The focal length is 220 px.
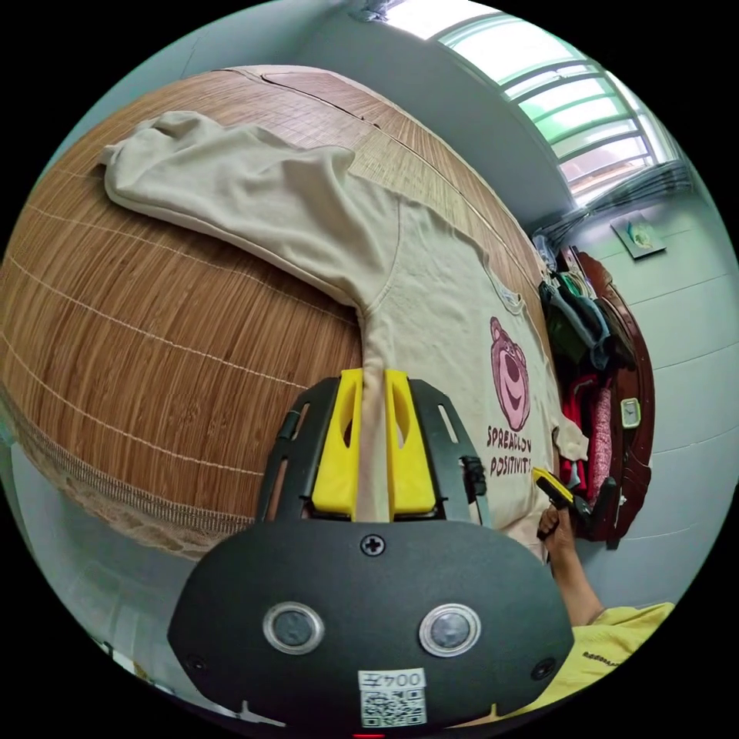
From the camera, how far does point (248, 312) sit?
15.8cm

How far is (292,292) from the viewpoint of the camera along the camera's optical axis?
182 millimetres

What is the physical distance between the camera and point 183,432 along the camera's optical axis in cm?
11.6

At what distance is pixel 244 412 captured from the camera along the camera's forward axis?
144 millimetres

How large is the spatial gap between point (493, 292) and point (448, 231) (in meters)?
0.18

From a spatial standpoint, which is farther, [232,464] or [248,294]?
[248,294]

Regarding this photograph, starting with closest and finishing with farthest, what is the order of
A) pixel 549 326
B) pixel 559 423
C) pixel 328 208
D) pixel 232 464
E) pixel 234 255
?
pixel 232 464 → pixel 234 255 → pixel 328 208 → pixel 559 423 → pixel 549 326

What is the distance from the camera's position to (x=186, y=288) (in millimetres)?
129

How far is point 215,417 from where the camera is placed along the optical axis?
13.2 centimetres

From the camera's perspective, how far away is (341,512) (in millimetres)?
62

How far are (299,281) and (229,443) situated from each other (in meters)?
0.15

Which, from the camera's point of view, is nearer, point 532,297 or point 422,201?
point 422,201

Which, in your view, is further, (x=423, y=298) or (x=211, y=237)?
(x=423, y=298)

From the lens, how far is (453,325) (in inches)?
12.15

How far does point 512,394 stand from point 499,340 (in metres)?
0.12

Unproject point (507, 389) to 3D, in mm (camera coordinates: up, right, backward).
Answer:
(-27, 276, -392)

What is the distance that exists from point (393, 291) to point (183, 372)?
0.740 ft

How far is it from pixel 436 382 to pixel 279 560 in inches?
9.76

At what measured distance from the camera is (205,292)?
0.14 m

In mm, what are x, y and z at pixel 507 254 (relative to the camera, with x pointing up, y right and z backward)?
(456, 511, -650)

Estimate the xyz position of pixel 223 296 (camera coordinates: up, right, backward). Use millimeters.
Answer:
(64, -121, -147)

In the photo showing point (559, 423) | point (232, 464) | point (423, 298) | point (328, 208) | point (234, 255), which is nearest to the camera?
point (232, 464)
